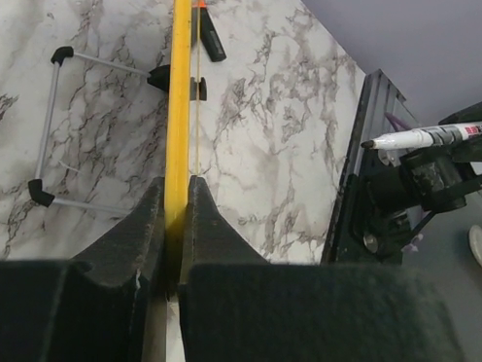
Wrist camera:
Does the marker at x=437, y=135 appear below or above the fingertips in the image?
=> above
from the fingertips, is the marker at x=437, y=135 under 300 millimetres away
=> yes
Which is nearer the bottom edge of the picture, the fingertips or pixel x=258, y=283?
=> pixel x=258, y=283
